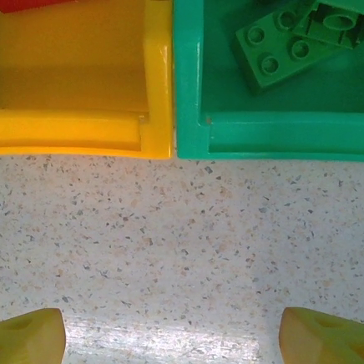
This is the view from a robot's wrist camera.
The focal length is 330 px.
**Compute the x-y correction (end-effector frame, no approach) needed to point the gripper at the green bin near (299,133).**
Right by 5.8 cm, then up by 3.5 cm

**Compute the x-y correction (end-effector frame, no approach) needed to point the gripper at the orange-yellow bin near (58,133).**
Left by 5.5 cm, then up by 3.2 cm

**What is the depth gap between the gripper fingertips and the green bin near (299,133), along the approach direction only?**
7.8 cm

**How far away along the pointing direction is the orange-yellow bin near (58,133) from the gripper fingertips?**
9.0 cm

